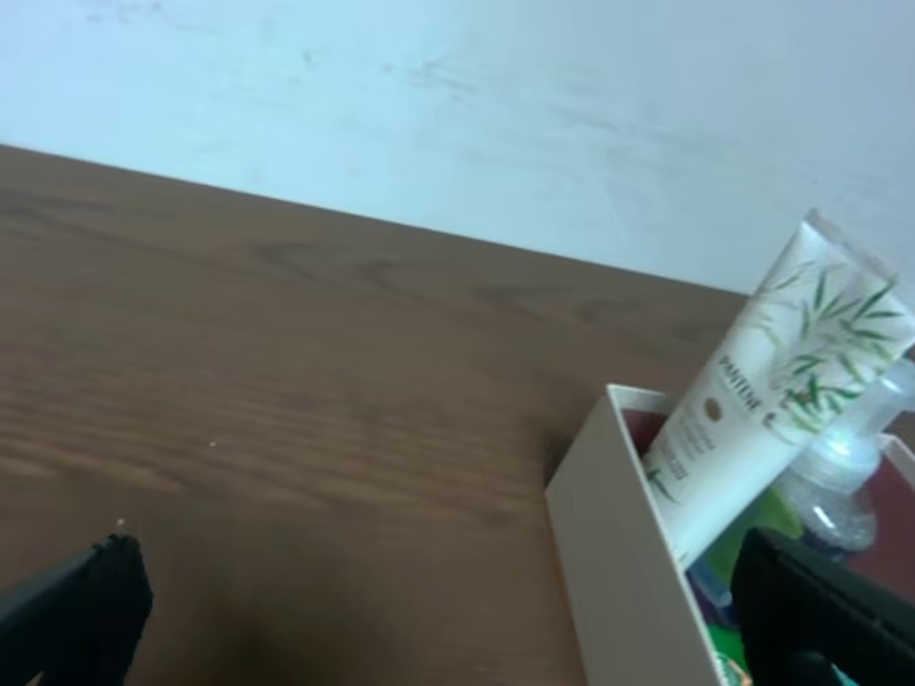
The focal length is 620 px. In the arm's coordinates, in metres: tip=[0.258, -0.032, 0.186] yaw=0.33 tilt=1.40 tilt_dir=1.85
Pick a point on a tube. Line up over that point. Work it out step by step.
Tube: pixel (830, 322)
Going straight down, the gripper lands: below the image
Error right in the image ≈ 0.161 m
Error up in the image ≈ 0.136 m
Image right, in the arm's axes = (cos(yaw), sin(yaw)) = (cos(0.33), sin(0.33)) = (0.946, 0.324)
Image up, in the arm's axes = (-sin(yaw), cos(yaw)) = (-0.324, 0.946)
Move = error right * image right + error up * image up = 0.161 * (0.946, 0.324) + 0.136 * (-0.324, 0.946) = (0.108, 0.181) m
New position = tip + move = (0.258, -0.032) + (0.108, 0.181) = (0.366, 0.149) m
Distance to move = sqrt(0.108^2 + 0.181^2) = 0.211 m
Lined up to begin with (within 0.02 m)? 0.211 >= 0.02, so no
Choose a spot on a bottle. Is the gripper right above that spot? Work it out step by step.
Bottle: pixel (813, 505)
Going straight down, the gripper lands: below the image
Error right in the image ≈ 0.206 m
Error up in the image ≈ 0.125 m
Image right, in the arm's axes = (cos(yaw), sin(yaw)) = (cos(0.33), sin(0.33)) = (0.946, 0.324)
Image up, in the arm's axes = (-sin(yaw), cos(yaw)) = (-0.324, 0.946)
Move = error right * image right + error up * image up = 0.206 * (0.946, 0.324) + 0.125 * (-0.324, 0.946) = (0.154, 0.185) m
New position = tip + move = (0.258, -0.032) + (0.154, 0.185) = (0.412, 0.153) m
Distance to move = sqrt(0.154^2 + 0.185^2) = 0.241 m
Lined up (within 0.02 m)? 0.241 >= 0.02, so no
